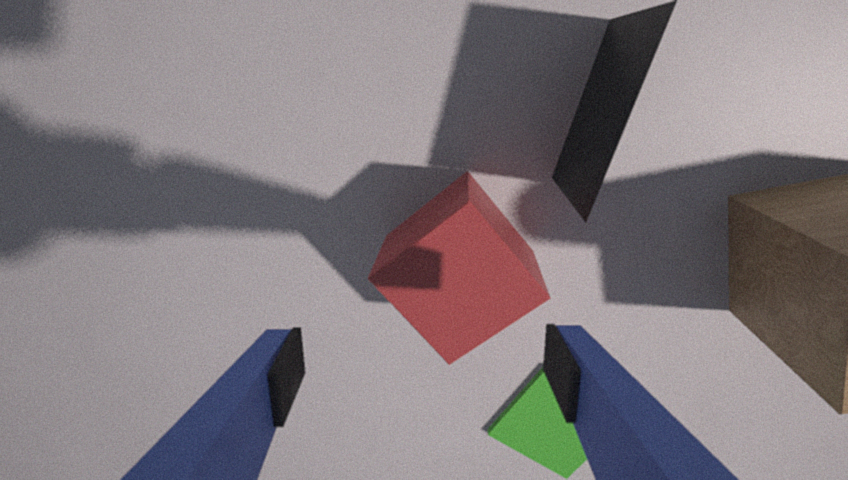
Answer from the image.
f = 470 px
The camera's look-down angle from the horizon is 69 deg.
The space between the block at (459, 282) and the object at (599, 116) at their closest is 24 mm.
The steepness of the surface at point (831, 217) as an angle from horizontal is 90 deg.
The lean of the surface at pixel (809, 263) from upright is 0 deg.
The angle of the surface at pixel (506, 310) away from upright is 90 deg.
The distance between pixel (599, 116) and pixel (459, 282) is 71 mm.
